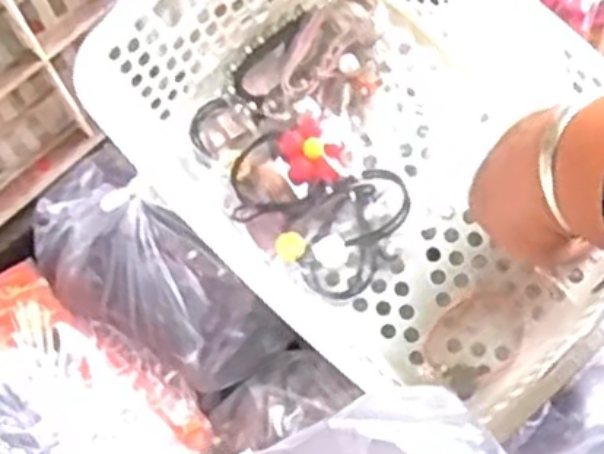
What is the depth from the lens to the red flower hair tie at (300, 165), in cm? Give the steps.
Edge pixels: (235, 217), (340, 144)
Actual size across the line of sight ≈ 7.3 cm
Size in the image = √((340 - 235)² + (217 - 144)²) = 128 px
Focal length ≈ 970 px
Distance = focal length · actual size / size in the image = 970 · 7.3 / 128 = 55.3 cm
